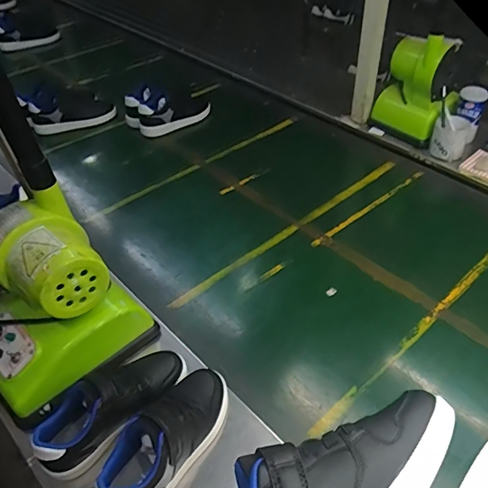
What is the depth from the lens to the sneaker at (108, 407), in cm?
59.2
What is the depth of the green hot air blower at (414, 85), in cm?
106.7
